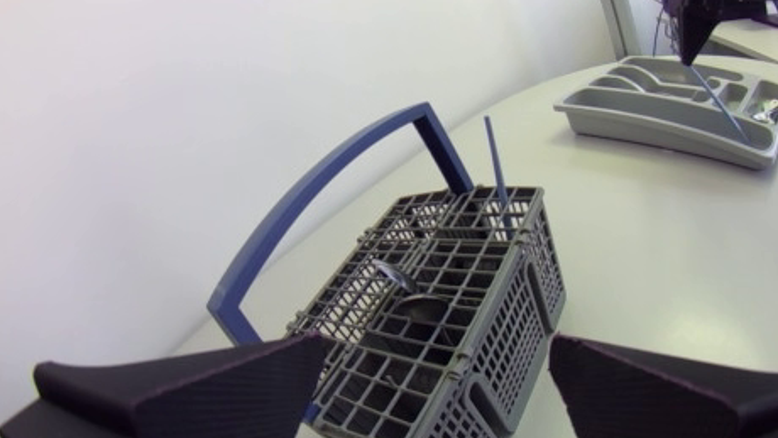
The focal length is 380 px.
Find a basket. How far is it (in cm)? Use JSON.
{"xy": [428, 381], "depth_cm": 19.4}
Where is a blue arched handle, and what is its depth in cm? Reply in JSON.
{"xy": [416, 114], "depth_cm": 26.0}
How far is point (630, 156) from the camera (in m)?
0.48
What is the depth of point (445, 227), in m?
0.29
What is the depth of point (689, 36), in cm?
32.0
